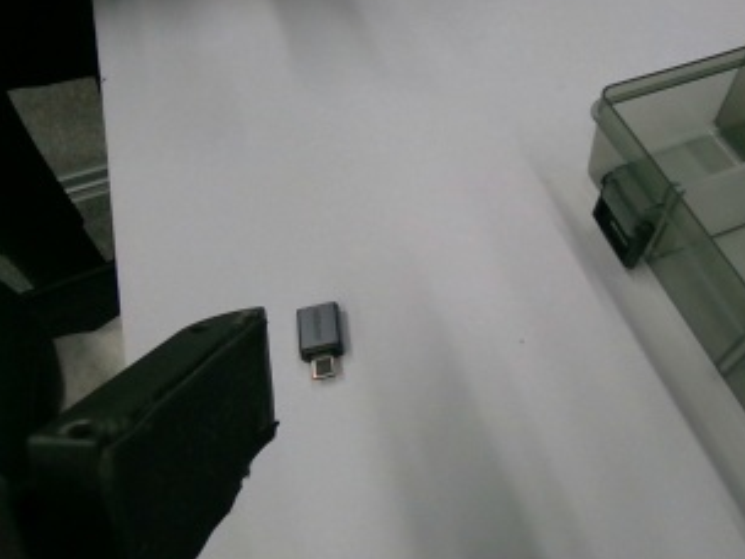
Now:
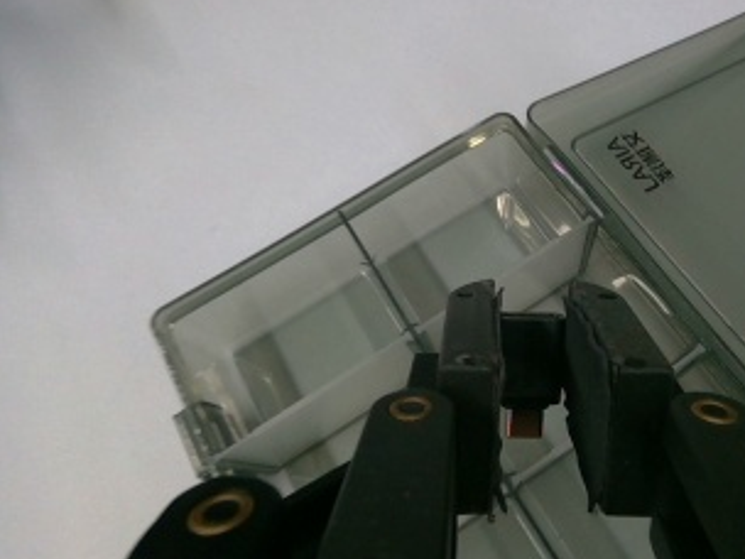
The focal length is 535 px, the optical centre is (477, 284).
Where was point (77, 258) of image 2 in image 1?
[438, 90]
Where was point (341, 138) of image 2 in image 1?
[669, 42]
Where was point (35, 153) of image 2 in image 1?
[394, 14]
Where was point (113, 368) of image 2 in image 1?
[479, 171]
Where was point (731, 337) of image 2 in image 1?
out of view
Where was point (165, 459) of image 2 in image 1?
[533, 242]
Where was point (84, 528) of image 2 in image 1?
[462, 281]
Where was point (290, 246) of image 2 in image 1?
[709, 66]
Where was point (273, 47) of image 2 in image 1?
out of view
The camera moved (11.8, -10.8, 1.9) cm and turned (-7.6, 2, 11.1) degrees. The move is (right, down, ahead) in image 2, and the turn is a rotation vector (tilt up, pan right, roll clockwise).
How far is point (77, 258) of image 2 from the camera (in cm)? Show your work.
Same point in image 1: (438, 90)
Lens distortion: small
Without the rotation = (438, 90) rotated by (7.6, -2, -11.1) degrees = (370, 19)
Disparity in x = 370 − 77 = 293 px
Pixels from centre = 370 − 477 = -107 px
Depth = (focal length × move right − pixels from centre × move ahead) ÷ disparity = (535 × 11.8 − (-107) × 1.9) ÷ 293 = (6313 − (-203.3)) ÷ 293 = 6516.3 ÷ 293 = 22.2 cm
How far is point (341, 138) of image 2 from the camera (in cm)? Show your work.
Same point in image 1: (669, 42)
Lens distortion: small
Without the rotation = (669, 42) rotated by (7.6, -2, -11.1) degrees = (602, -80)
Disparity in x = 602 − 341 = 261 px
Pixels from centre = 602 − 477 = 125 px
Depth = (focal length × move right − pixels from centre × move ahead) ÷ disparity = (535 × 11.8 − 125 × 1.9) ÷ 261 = (6313 − 237.5) ÷ 261 = 6075.5 ÷ 261 = 23.3 cm
